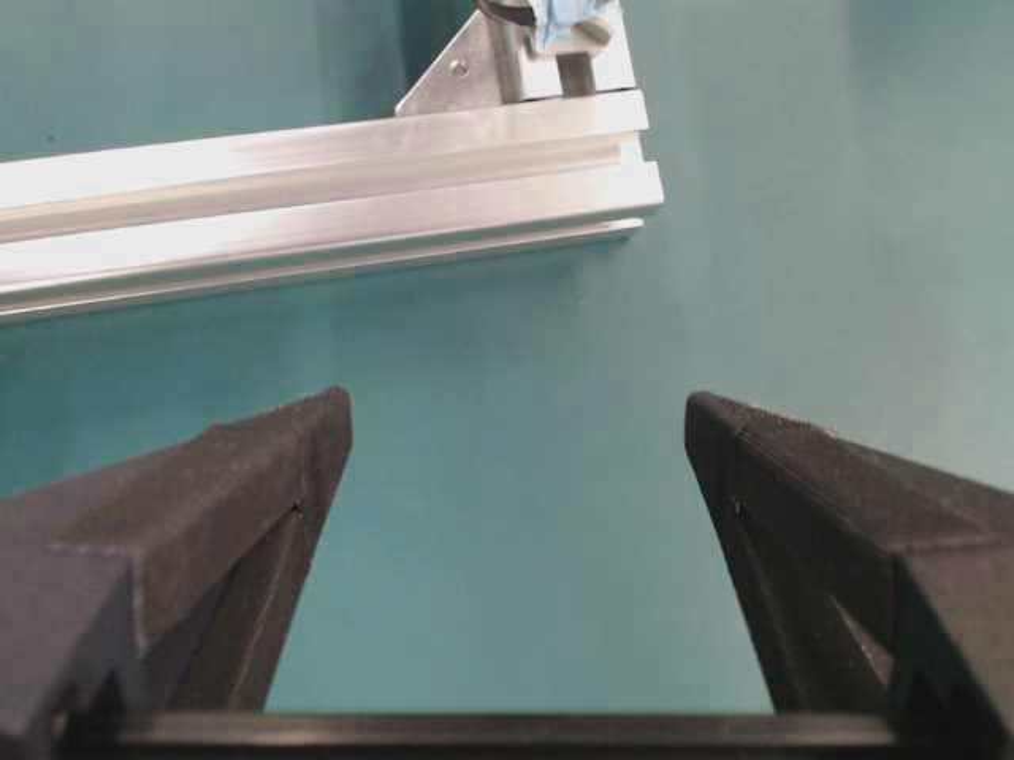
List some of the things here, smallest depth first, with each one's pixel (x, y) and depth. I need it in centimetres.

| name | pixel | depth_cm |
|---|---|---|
| silver aluminum rail | [122, 227] | 22.8 |
| metal bracket | [490, 62] | 24.8 |

